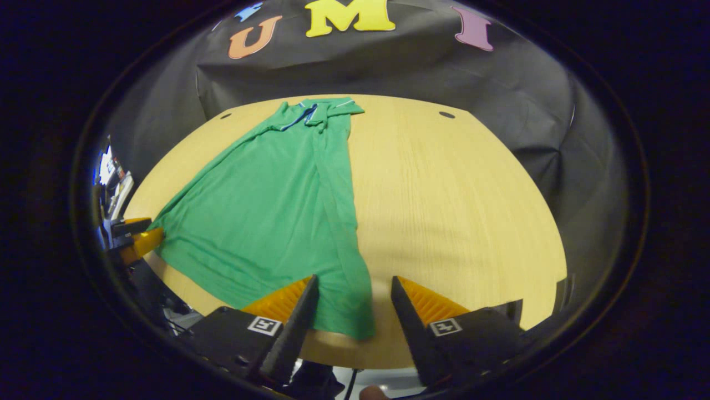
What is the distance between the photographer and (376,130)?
329mm

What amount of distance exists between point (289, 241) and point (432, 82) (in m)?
0.714

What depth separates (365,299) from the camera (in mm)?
133

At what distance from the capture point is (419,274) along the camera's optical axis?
0.495ft

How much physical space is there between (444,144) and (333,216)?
27.4 centimetres

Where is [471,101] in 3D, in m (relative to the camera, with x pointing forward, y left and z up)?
(0.466, -0.445, 0.452)

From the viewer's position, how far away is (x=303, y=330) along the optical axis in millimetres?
83

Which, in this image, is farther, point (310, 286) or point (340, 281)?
point (340, 281)

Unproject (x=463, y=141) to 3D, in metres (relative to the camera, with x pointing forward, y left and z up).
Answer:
(0.322, -0.239, 0.159)

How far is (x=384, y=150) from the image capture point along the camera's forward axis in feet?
0.919

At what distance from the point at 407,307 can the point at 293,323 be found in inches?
2.81

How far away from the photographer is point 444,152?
0.934 ft

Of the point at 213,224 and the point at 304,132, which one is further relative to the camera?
the point at 304,132

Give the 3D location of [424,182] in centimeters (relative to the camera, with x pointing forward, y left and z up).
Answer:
(23.1, -9.4, 3.5)

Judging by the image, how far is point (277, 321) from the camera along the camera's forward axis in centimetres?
6.5

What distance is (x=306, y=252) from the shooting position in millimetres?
164

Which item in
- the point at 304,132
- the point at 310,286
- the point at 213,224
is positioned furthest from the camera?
the point at 304,132

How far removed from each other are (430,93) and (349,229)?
0.662 metres

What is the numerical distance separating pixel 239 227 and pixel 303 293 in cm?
12.8

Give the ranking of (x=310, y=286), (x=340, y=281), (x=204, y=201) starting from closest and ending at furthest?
(x=310, y=286)
(x=340, y=281)
(x=204, y=201)

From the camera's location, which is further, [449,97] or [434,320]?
[449,97]

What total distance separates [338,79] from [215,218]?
0.675 metres

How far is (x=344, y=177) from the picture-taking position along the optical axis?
0.231 metres
